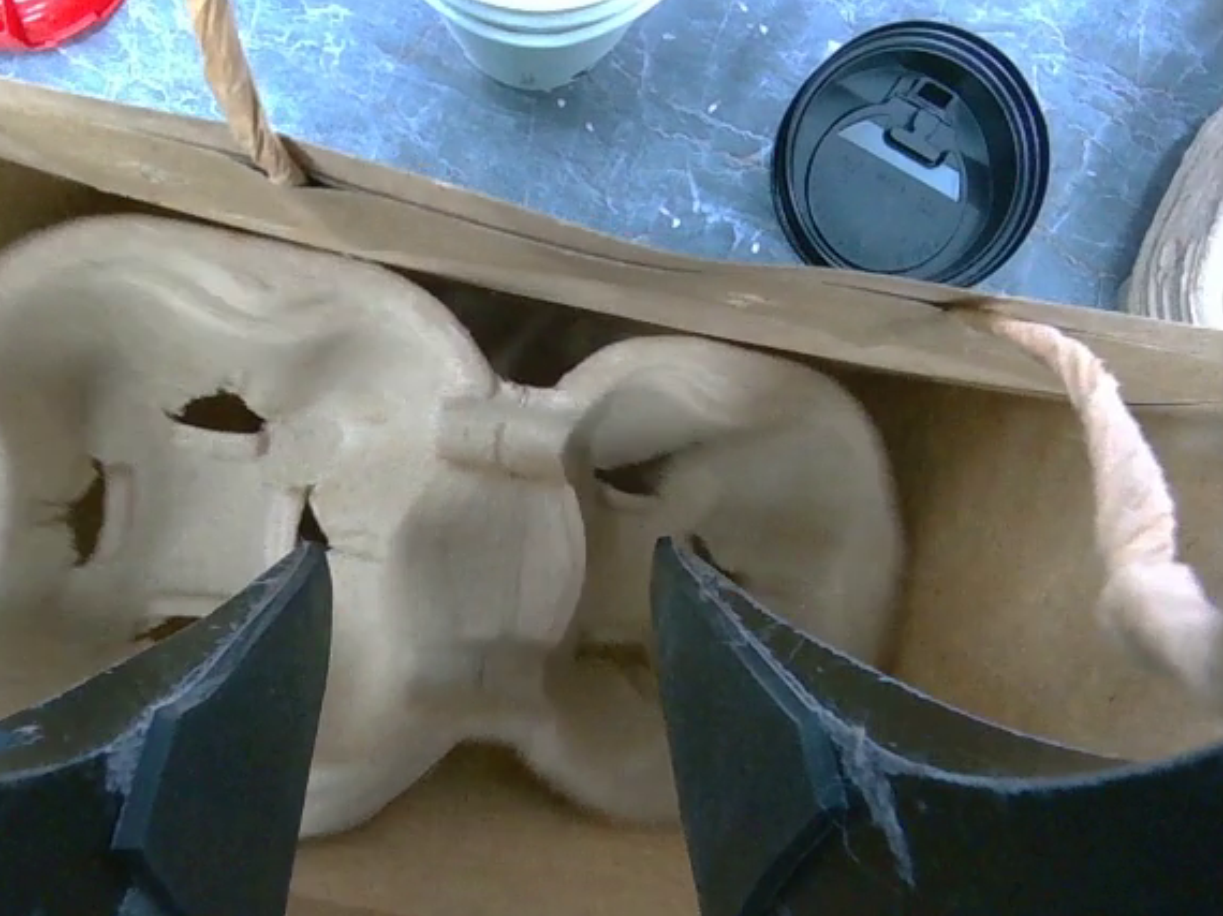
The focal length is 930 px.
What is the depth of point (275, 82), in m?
0.343
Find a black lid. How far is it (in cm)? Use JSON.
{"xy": [910, 138], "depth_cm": 32.2}
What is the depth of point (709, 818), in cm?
11.0
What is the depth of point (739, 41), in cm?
33.8
